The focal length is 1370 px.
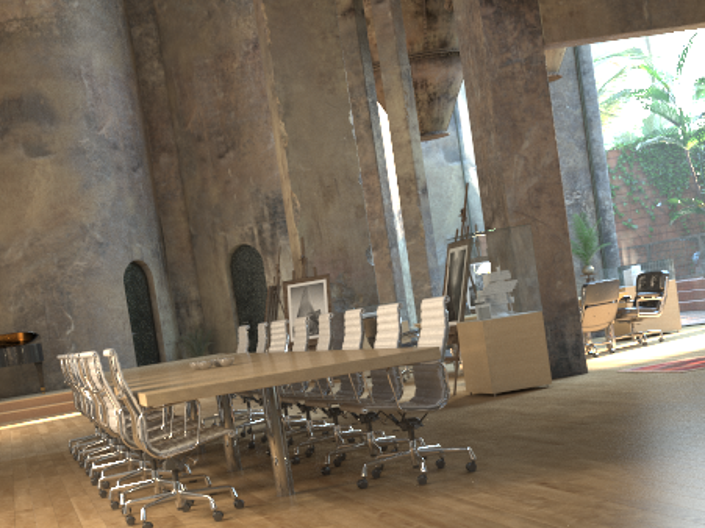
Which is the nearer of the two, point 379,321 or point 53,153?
point 379,321

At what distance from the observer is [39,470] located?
1227 cm

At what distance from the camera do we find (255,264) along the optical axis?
27.9m

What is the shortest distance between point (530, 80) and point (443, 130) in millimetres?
9535

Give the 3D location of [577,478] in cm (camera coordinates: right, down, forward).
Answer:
(114, 110, 709)

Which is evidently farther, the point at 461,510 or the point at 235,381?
the point at 235,381

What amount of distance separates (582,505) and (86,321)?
2097 centimetres

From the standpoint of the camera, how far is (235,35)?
2769 cm

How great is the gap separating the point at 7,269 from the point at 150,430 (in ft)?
58.4

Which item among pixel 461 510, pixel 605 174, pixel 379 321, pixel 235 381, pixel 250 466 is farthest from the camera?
pixel 605 174

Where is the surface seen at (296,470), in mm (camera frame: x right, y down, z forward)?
(-377, 1403, 9262)

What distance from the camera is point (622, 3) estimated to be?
14.6 meters

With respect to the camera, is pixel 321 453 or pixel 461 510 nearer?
pixel 461 510

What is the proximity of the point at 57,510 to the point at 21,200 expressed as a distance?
1789 centimetres

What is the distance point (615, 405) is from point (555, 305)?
3704 millimetres

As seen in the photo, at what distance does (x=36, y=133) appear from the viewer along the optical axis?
26.3 meters

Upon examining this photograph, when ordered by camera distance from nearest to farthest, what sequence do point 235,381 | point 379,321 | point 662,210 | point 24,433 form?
point 235,381 < point 379,321 < point 24,433 < point 662,210

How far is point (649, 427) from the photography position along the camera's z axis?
887 centimetres

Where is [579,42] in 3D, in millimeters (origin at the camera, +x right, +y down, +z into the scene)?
(2261, -2198, 14648)

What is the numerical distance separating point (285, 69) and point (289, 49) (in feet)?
1.01

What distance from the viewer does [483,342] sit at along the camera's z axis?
13.1m

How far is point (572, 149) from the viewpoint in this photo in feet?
70.1

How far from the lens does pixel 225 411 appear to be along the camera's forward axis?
32.3ft
